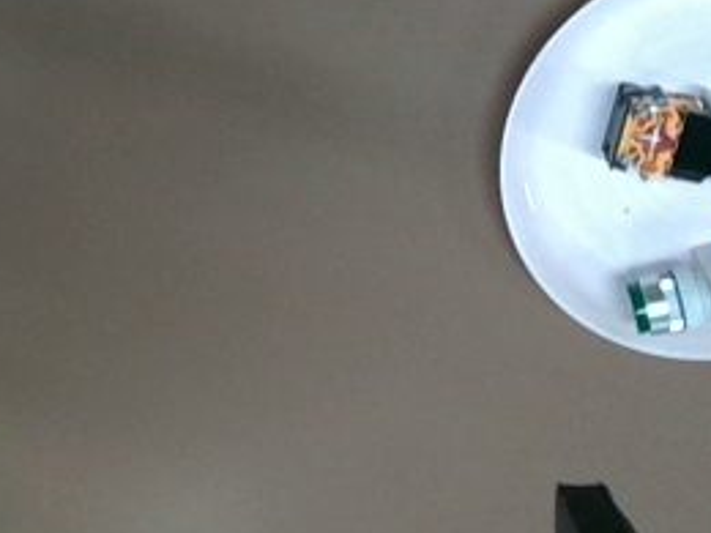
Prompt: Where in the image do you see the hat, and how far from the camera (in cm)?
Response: I don't see any hat in this image.

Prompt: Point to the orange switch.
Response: (690, 138)

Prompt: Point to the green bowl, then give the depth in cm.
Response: No green bowl in view, so I can't say.

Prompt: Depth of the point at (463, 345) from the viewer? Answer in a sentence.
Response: From the look of it, the point at (463, 345) is 51.8 cm from the camera.

